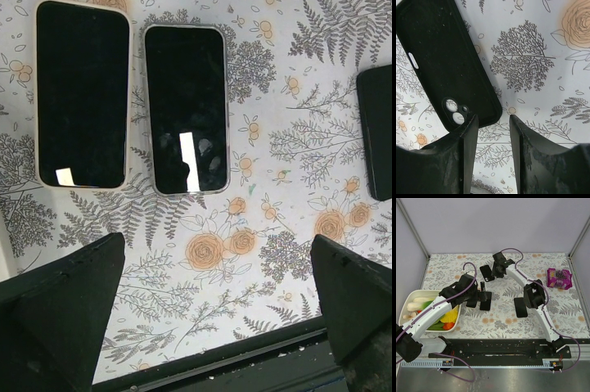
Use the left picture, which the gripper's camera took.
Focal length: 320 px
Could you estimate how far the darker phone at pixel (391, 130) is from the fingertips of the gripper? No need to be exact.
Answer:
It measures 30 centimetres.
